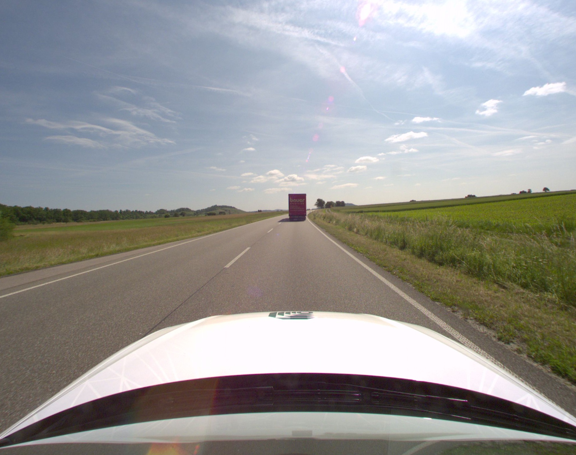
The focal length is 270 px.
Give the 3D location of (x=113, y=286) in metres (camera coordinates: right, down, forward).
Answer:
(-3.66, 1.21, 5.78)

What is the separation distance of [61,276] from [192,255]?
11.9 ft

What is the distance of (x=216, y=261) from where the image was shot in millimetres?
8500

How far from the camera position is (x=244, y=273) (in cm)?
668

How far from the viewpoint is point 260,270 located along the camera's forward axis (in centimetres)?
701

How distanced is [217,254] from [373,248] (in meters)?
5.79

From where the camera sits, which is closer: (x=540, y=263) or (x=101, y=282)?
(x=540, y=263)

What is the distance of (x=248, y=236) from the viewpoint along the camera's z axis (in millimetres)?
16294

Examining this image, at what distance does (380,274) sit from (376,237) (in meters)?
8.00

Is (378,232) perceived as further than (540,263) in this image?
Yes

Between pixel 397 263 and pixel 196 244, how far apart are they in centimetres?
923

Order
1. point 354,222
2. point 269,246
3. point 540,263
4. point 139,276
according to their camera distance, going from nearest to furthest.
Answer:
point 540,263 < point 139,276 < point 269,246 < point 354,222

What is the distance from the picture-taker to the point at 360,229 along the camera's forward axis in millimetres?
18176

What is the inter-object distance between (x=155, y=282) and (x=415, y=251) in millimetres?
8193

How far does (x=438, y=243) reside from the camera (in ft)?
27.4

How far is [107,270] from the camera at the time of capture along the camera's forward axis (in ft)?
25.1

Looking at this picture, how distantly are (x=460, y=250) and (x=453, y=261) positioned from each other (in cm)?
36

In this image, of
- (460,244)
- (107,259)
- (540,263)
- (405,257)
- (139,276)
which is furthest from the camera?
(107,259)

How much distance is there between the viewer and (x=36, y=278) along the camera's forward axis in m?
7.04

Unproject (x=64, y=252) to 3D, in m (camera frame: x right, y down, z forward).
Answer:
(-13.38, 1.46, 16.32)

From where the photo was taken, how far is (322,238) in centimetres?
1466

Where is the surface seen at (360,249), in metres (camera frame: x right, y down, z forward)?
(2.73, 0.81, 10.24)
